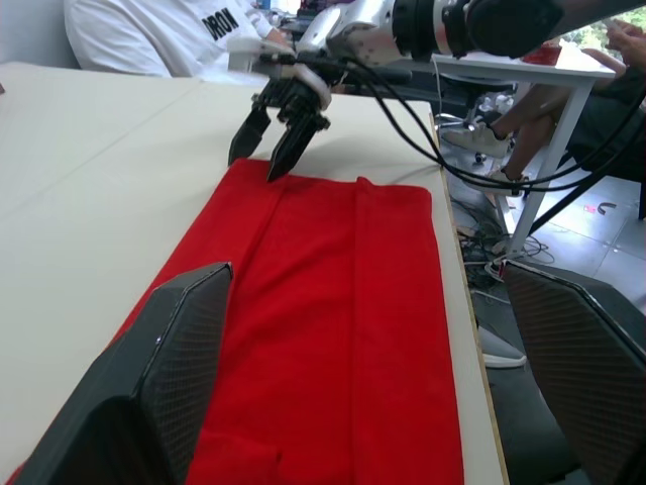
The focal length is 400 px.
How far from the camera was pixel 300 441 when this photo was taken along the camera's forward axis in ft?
0.635

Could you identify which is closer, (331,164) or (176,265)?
(176,265)

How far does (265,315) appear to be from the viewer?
256 mm

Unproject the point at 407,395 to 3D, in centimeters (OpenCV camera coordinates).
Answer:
(4.6, 8.4, 21.7)

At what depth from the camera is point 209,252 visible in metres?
0.308

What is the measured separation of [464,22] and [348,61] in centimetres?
11.1

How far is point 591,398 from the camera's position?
2.67 inches

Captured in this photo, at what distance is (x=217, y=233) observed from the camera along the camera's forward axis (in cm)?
32.7

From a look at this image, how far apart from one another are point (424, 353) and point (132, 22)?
3.120ft

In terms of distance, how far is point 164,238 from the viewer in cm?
32.7

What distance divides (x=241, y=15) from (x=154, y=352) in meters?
1.007

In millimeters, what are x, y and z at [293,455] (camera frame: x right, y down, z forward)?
(-14, 102, 188)

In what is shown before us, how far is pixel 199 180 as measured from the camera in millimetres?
410

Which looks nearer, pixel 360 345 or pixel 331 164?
pixel 360 345

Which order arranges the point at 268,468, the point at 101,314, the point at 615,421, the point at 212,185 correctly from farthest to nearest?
the point at 212,185 > the point at 101,314 > the point at 268,468 > the point at 615,421

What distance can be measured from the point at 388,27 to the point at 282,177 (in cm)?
17.2

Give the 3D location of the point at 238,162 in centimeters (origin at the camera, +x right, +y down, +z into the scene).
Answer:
(-9.2, -8.6, 43.1)

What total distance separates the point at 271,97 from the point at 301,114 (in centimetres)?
3.8

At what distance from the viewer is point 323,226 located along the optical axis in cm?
34.5

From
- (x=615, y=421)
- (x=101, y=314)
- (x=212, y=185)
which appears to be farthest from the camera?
(x=212, y=185)

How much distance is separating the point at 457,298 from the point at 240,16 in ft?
2.867

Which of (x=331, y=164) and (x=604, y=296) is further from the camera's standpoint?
(x=331, y=164)

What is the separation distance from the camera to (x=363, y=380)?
0.730 feet
